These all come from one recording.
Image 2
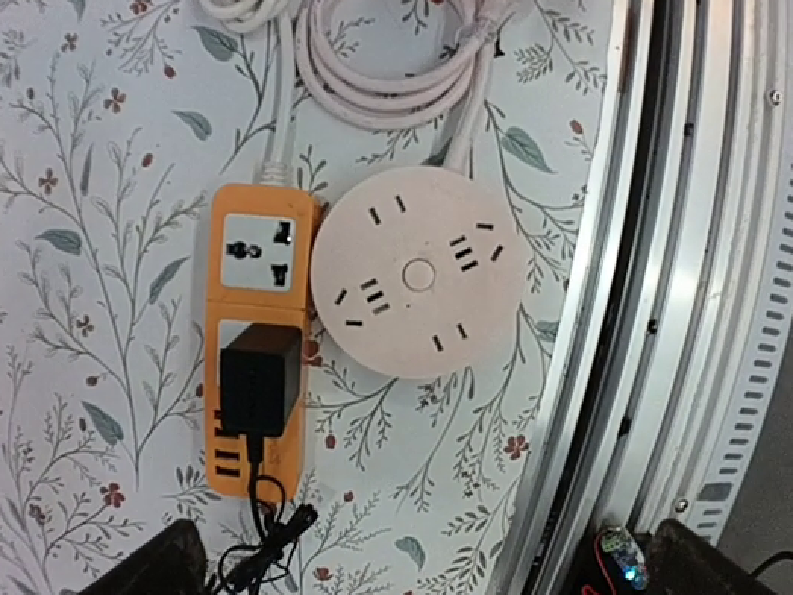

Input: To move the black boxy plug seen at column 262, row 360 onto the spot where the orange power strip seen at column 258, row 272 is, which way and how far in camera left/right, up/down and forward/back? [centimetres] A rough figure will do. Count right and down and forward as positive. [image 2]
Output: -1, -3, 4
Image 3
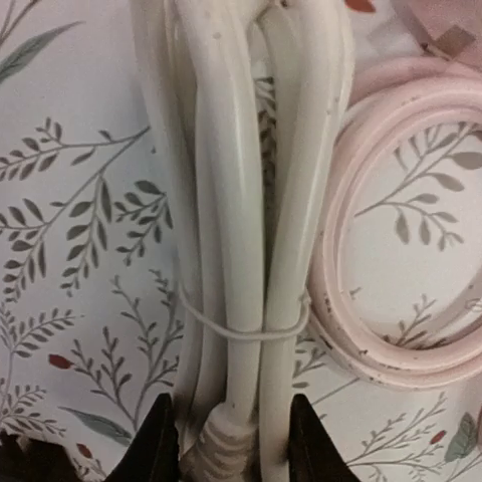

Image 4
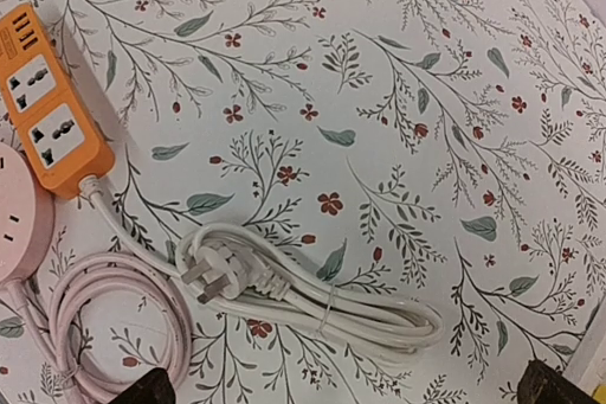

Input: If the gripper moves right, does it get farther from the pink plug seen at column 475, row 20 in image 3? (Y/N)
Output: N
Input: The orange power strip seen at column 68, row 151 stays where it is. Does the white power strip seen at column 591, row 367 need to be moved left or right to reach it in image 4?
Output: left
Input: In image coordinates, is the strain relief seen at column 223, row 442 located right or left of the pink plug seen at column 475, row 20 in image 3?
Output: left
